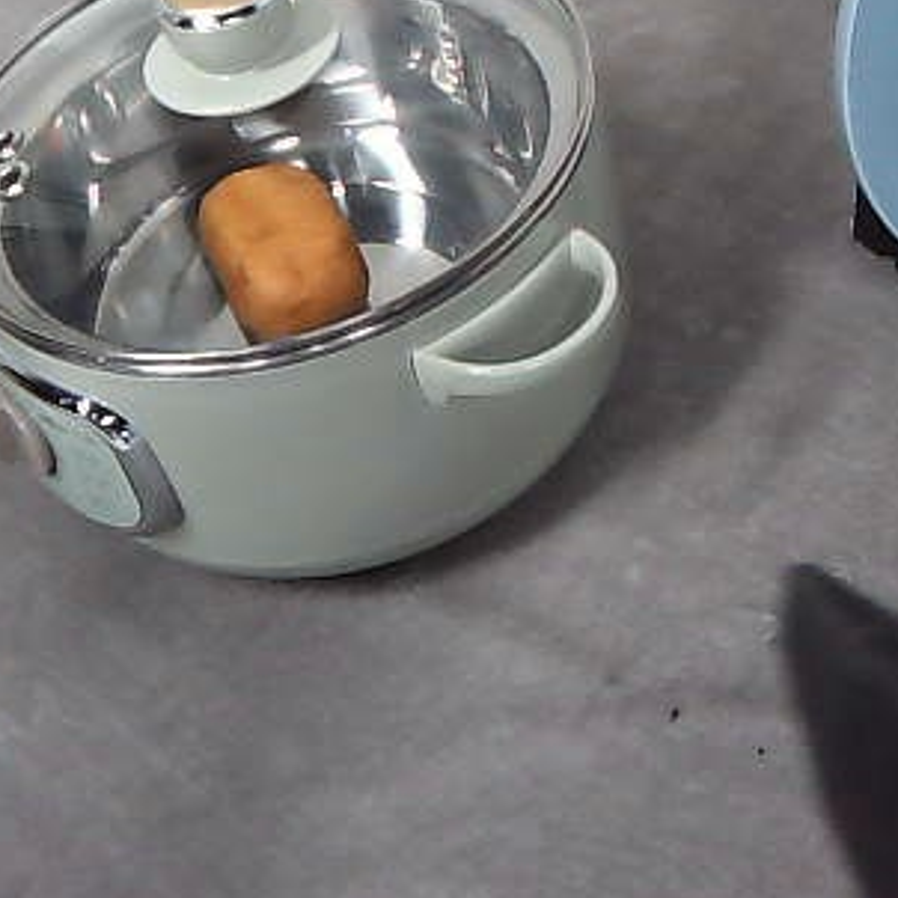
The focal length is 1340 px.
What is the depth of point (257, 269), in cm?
49.2
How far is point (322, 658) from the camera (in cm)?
48.1
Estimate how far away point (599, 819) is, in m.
0.42
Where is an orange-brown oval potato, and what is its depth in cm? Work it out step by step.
Pixel: (278, 242)
Opposite edges: (218, 279), (344, 219)
Size in the image = √((344 − 218)² + (279 − 219)²) = 140 px
True size ≈ 5.3 cm
Distance = focal length × true size / size in the image = 1340 × 5.3 / 140 = 50.7 cm
